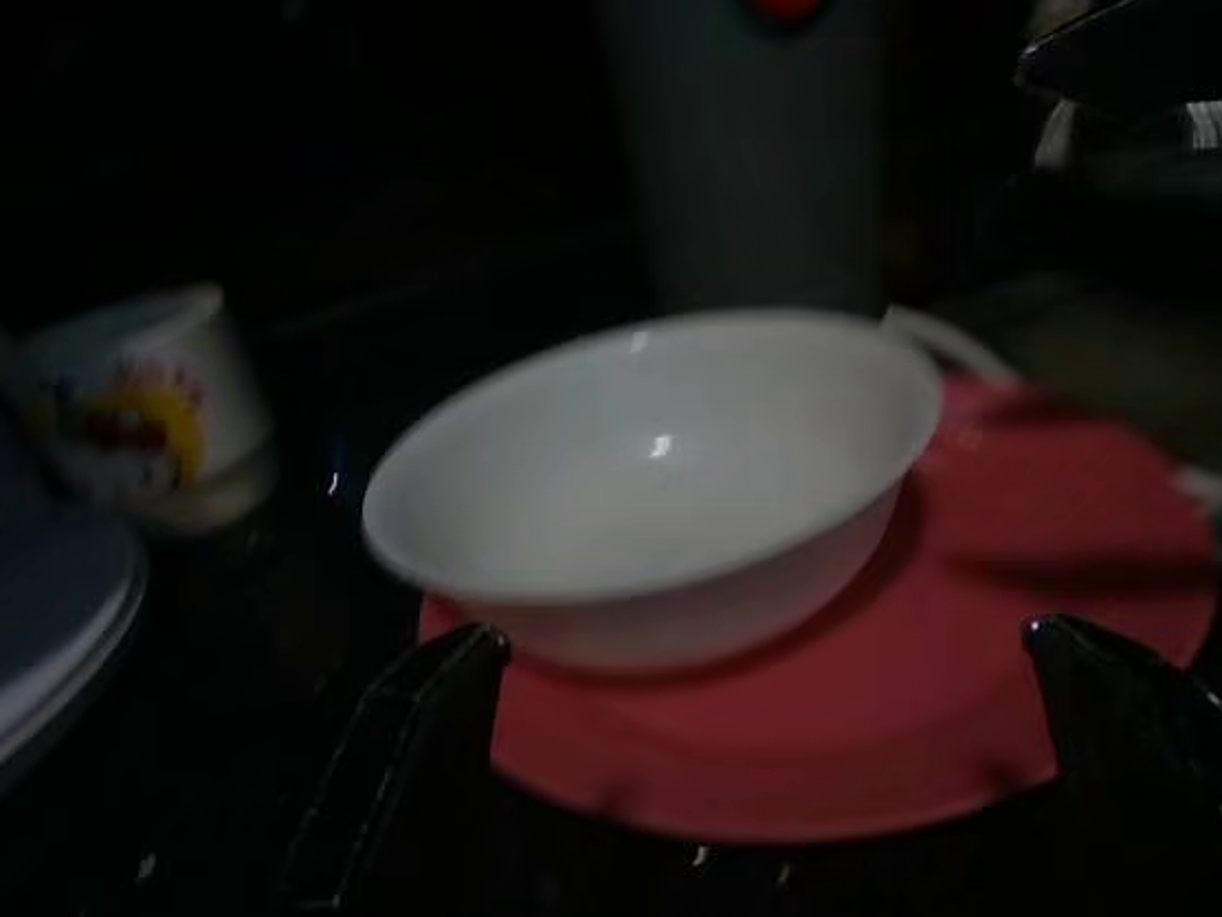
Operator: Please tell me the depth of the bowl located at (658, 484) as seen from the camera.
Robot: ~27.9 cm
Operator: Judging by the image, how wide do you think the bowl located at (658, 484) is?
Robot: ~13.6 cm
